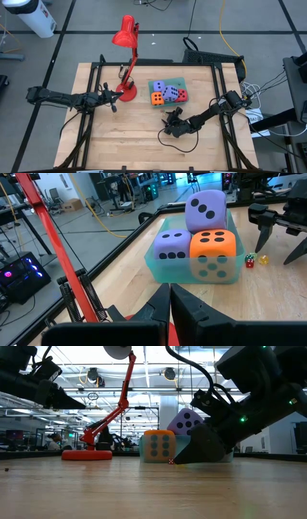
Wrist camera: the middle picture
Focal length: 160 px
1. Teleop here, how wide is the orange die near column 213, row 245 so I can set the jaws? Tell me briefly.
Maybe 7.8 cm.
